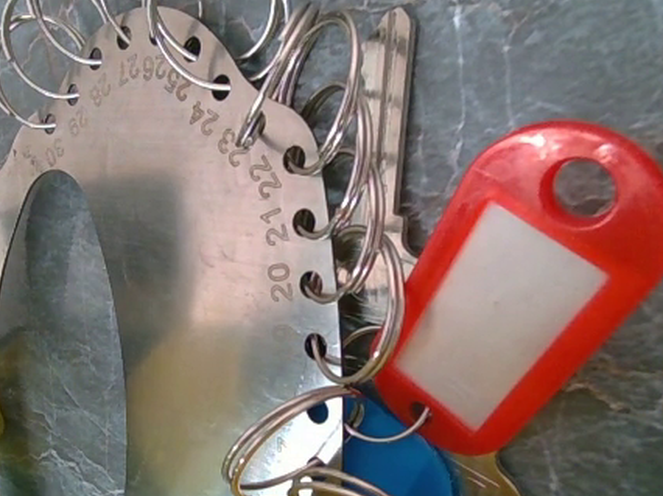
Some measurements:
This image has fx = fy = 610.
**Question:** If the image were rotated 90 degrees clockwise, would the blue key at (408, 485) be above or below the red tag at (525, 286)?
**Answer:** above

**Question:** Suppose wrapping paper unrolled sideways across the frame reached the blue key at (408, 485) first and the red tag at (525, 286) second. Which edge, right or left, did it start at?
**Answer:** left

